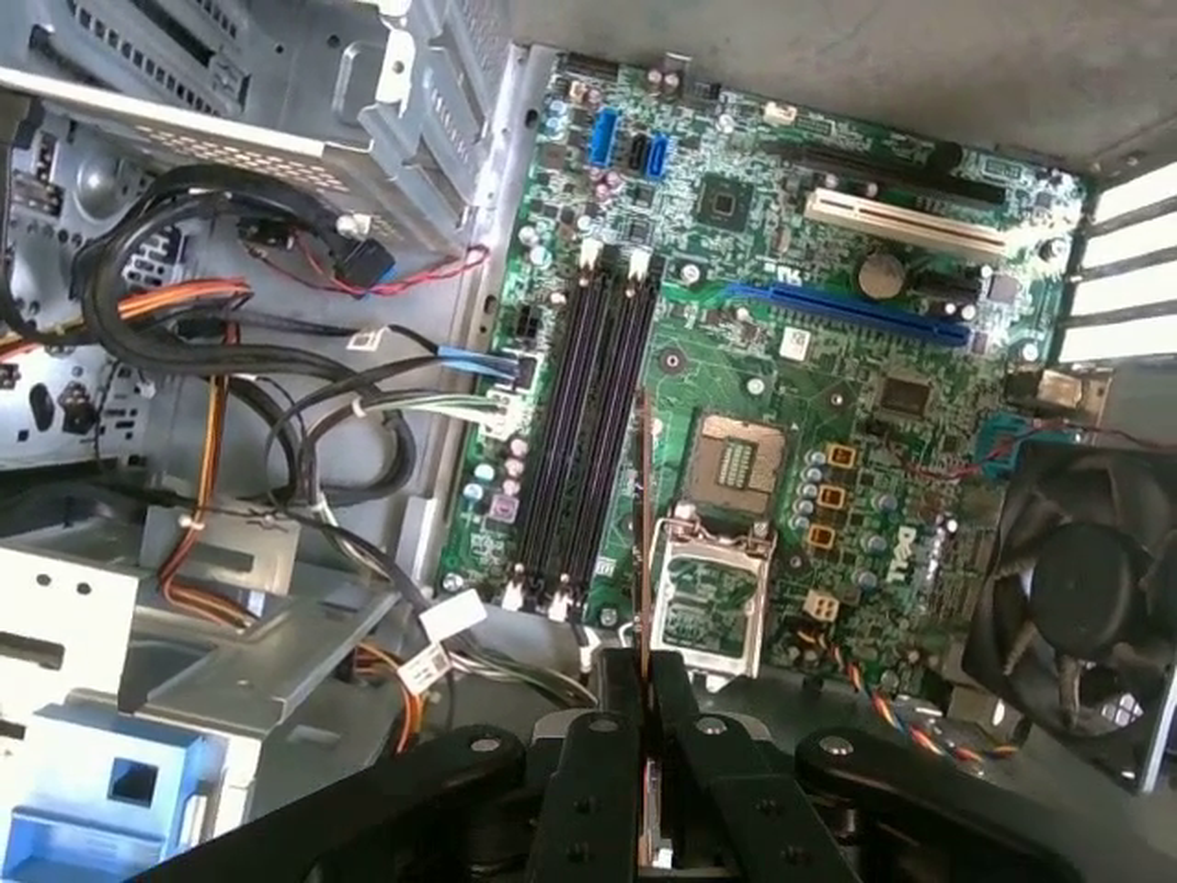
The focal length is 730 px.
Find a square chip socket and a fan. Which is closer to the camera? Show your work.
Square chip socket: pixel (738, 458), depth ≈ 32.4 cm
Fan: pixel (1073, 639), depth ≈ 23.0 cm
Depths: 23.0 < 32.4
Closer to the camera: fan
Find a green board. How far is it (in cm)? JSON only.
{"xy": [905, 403], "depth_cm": 32.3}
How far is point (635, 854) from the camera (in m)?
0.079
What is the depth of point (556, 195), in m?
0.316
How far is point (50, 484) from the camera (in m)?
0.261
